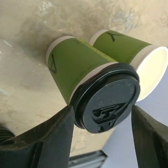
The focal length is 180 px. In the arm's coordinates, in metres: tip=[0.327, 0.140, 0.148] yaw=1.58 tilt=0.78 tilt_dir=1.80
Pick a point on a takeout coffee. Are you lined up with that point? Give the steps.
Takeout coffee: pixel (76, 69)
Spot straight below the gripper: (82, 93)
Error right in the picture: about 0.018 m (measured in the arm's xy plane; from this camera angle, the point appears left of the landing spot)
Error up in the picture: about 0.001 m
Picture right, in the arm's axes = (cos(yaw), sin(yaw)) = (cos(1.58), sin(1.58)) = (-0.009, 1.000)
Picture up, in the arm's axes = (-sin(yaw), cos(yaw)) = (-1.000, -0.009)
Move = error right * picture right + error up * picture up = 0.018 * (-0.009, 1.000) + 0.001 * (-1.000, -0.009) = (-0.001, 0.018) m
Target = tip + move = (0.327, 0.140) + (-0.001, 0.018) = (0.326, 0.158) m
Length of the move = sqrt((-0.001)^2 + 0.018^2) = 0.018 m
Lined up (within 0.02 m)? 0.018 < 0.02, so yes
